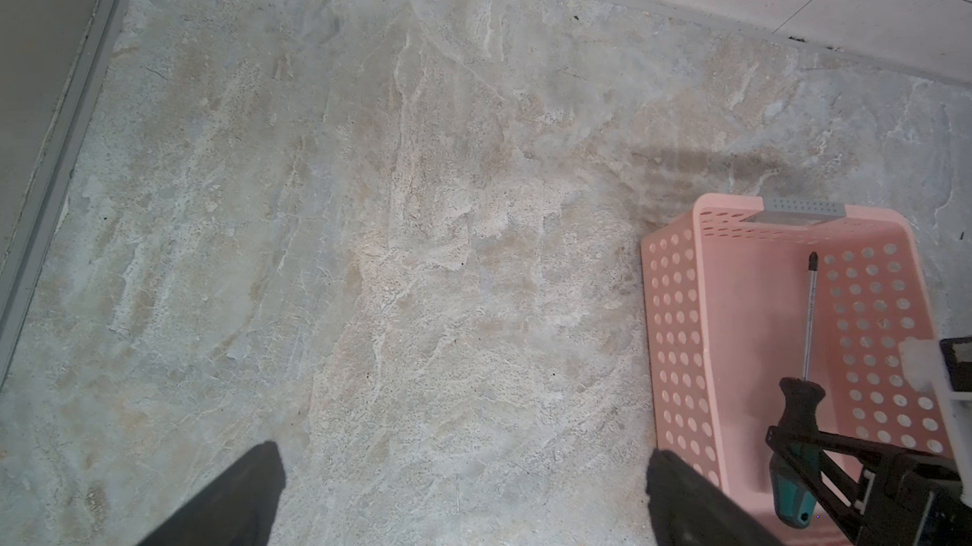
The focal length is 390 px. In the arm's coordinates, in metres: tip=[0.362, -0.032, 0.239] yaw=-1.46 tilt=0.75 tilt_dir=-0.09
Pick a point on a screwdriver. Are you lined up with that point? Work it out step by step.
Screwdriver: at (794, 502)
Going straight down, the gripper lands at: (414, 380)
Error right in the picture ~ 0.311 m
Error up in the picture ~ -0.094 m
Picture right, in the arm's axes = (cos(yaw), sin(yaw)) = (cos(-1.46), sin(-1.46)) = (0.111, -0.994)
Picture up, in the arm's axes = (-sin(yaw), cos(yaw)) = (0.994, 0.111)
Move = error right * picture right + error up * picture up = 0.311 * (0.111, -0.994) + (-0.094) * (0.994, 0.111) = (-0.059, -0.320) m
New position = tip + move = (0.362, -0.032) + (-0.059, -0.320) = (0.303, -0.352) m
Length of the move = sqrt((-0.059)**2 + (-0.320)**2) = 0.325 m
Lined up (within 0.02 m)? 0.325 >= 0.02, so no
